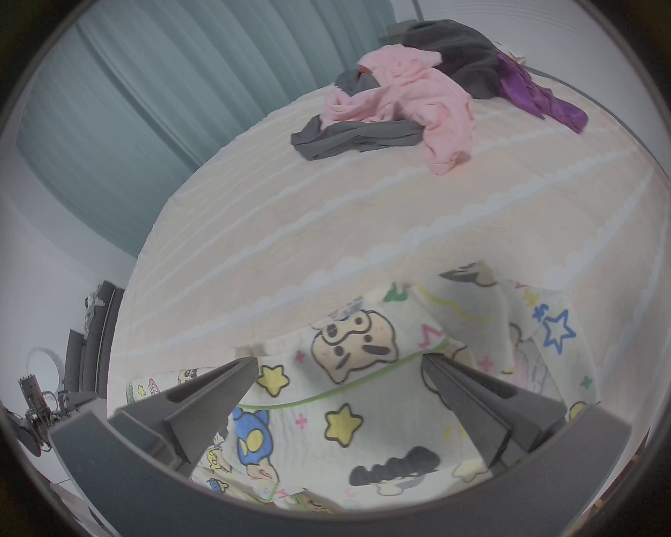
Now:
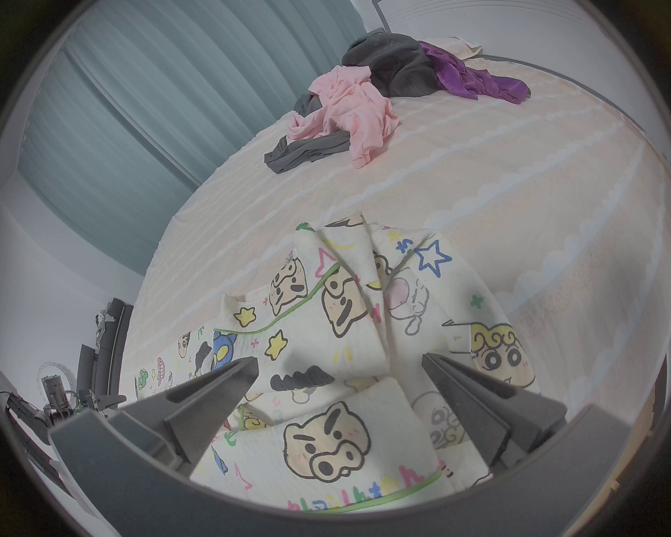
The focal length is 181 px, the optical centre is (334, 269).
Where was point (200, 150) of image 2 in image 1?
[205, 127]
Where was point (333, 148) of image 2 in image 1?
[393, 139]
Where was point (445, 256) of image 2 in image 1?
[570, 331]
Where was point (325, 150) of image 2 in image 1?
[381, 140]
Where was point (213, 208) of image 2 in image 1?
[218, 193]
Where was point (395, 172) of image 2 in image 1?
[494, 195]
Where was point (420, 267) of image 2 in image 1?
[546, 343]
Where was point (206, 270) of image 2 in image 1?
[211, 280]
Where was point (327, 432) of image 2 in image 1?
out of view
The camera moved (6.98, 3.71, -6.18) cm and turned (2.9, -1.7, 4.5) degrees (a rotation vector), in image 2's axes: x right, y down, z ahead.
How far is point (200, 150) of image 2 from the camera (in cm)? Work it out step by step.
In image 1: (205, 127)
Lens distortion: too large to triangulate
Estimated depth ≈ 99.6 cm
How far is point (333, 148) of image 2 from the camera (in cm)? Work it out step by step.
In image 1: (393, 139)
Lens distortion: too large to triangulate
Estimated depth ≈ 25.8 cm
